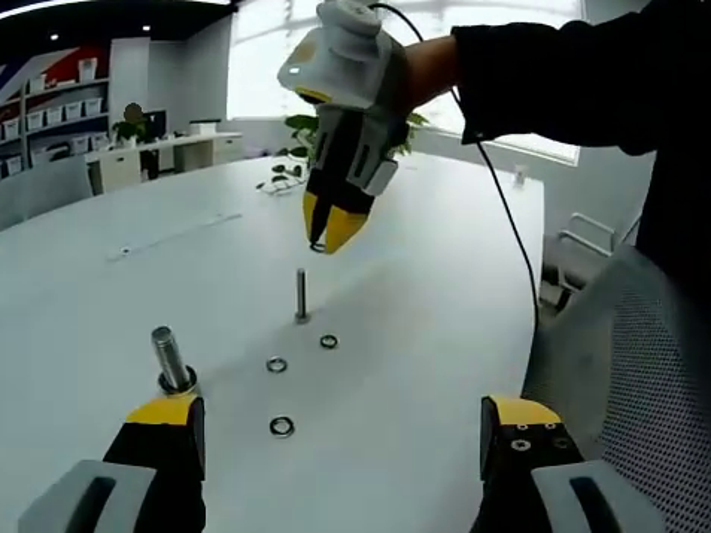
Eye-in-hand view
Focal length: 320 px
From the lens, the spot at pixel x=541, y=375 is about 1 ft away.
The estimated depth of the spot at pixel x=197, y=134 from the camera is 11 ft.
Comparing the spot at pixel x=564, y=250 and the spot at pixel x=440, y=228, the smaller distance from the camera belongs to the spot at pixel x=440, y=228.
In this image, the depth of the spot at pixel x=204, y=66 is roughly 14 ft.
